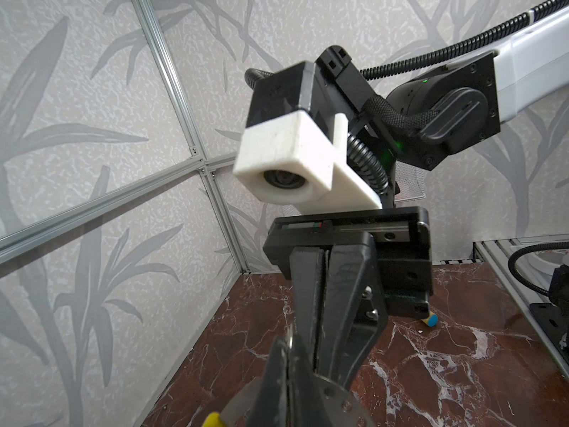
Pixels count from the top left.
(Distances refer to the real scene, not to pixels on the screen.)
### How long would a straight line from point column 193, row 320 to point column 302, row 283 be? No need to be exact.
66 centimeters

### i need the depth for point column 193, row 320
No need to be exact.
68 centimeters

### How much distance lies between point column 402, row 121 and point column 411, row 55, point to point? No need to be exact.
47 centimeters

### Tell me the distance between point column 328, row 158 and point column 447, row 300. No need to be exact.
57 centimeters

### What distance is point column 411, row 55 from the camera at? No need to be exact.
52 centimeters

